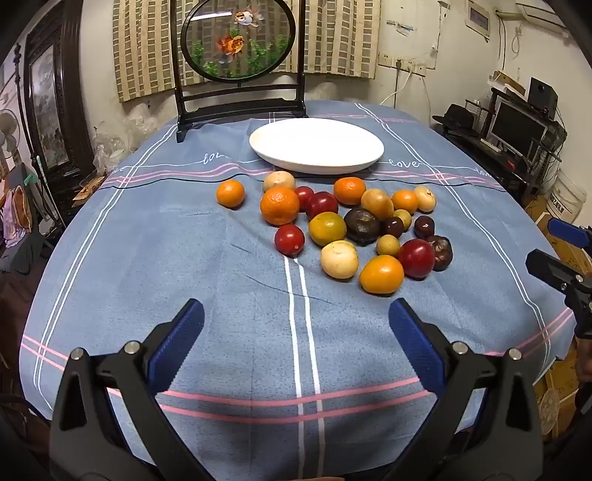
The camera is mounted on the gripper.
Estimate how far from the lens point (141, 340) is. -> About 15.5 cm.
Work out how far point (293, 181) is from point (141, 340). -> About 27.4 cm.
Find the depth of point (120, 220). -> About 27.1 cm.
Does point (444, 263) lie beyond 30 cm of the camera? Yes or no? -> No.
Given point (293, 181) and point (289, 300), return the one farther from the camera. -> Point (293, 181).
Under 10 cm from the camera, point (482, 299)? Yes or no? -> No.
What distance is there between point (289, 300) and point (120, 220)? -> About 28.4 cm.
